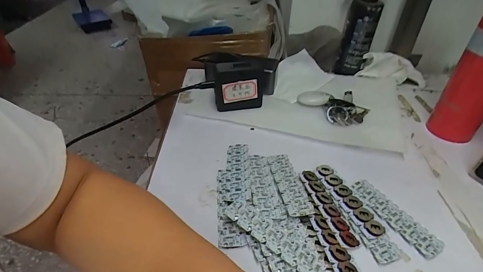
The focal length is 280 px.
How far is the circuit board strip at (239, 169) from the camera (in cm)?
36.8
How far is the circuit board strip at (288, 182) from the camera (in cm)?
35.7
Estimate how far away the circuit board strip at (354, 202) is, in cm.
34.1
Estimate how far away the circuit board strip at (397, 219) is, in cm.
33.0
